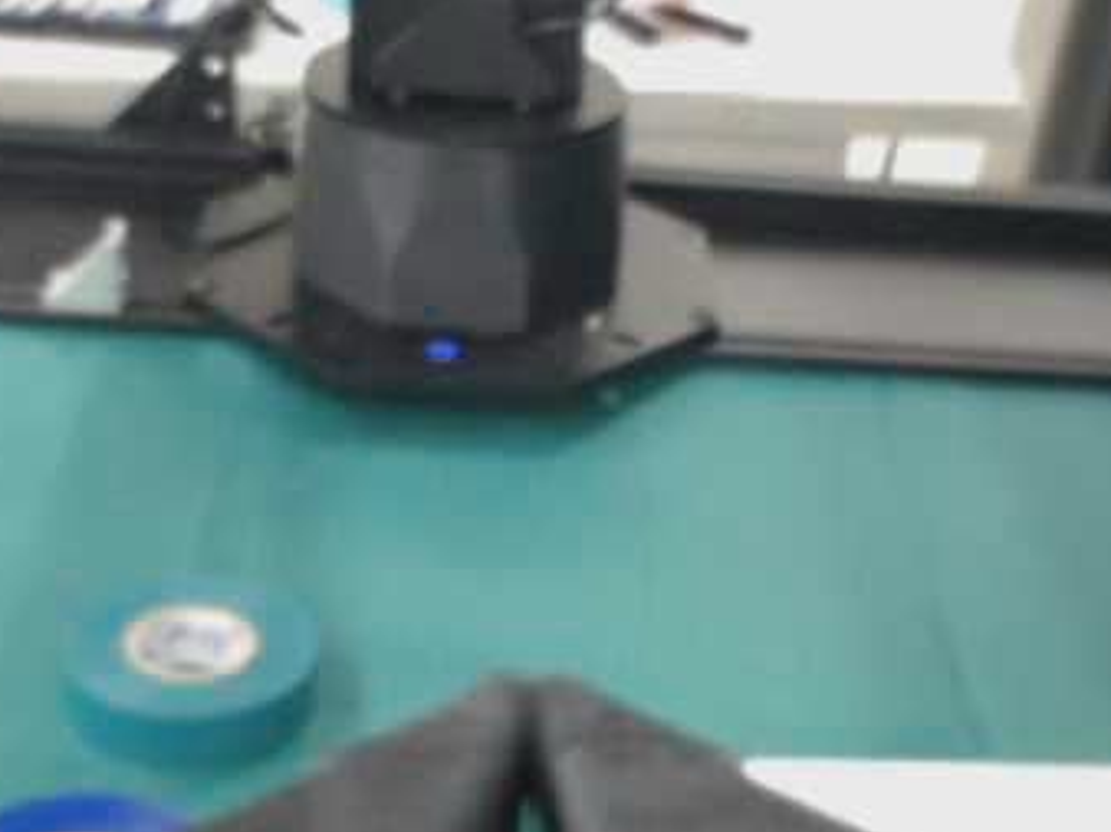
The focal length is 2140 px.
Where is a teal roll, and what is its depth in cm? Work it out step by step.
Pixel: (192, 672)
Endpoints: (67, 672), (313, 672)
Size in the image = 313 - 67 = 246 px
Physical size: about 6.8 cm
Depth = focal length * physical size / size in the image = 2140 * 6.8 / 246 = 59.2 cm
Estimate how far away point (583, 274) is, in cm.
81.1
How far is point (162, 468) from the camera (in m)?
0.725
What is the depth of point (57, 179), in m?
0.924
